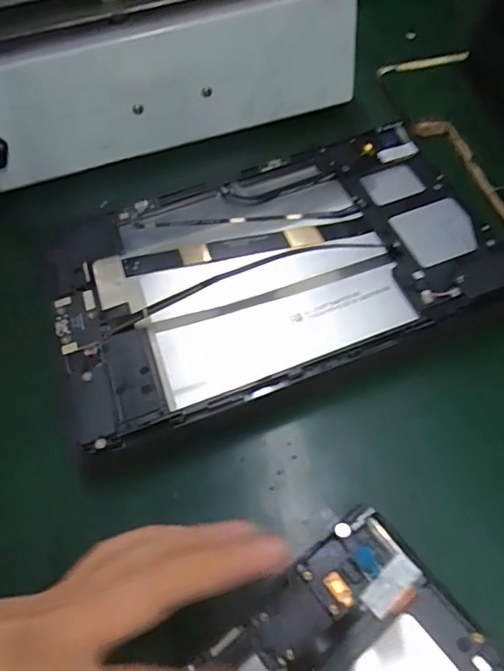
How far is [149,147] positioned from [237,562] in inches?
11.48

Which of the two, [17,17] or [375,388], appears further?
[17,17]

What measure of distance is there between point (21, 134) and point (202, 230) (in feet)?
0.47

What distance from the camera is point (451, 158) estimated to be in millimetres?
350

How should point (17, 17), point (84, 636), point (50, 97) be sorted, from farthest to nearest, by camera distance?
point (50, 97) → point (17, 17) → point (84, 636)

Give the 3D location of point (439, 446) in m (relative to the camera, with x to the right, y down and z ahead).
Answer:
(0.089, 0.052, 0.262)

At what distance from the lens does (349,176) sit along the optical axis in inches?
12.98

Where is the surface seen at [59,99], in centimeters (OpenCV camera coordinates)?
(-12.2, -15.1, 33.7)

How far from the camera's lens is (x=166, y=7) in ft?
1.01

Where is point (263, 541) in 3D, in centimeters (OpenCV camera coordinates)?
(0.4, 7.1, 19.8)

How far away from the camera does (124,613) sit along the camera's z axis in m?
0.20

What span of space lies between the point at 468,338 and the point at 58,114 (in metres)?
0.28

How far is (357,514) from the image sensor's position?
22.4cm

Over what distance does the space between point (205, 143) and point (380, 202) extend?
0.480ft

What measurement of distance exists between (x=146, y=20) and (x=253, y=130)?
108 mm

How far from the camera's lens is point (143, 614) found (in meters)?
0.20

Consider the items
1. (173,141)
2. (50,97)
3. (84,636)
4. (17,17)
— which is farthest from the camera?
(173,141)

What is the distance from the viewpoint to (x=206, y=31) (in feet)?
1.06

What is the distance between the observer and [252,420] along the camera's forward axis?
0.27 meters

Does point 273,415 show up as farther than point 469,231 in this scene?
No

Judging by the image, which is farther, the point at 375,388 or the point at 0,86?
the point at 0,86

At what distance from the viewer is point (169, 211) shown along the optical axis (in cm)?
33.4

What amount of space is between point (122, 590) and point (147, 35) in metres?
0.30
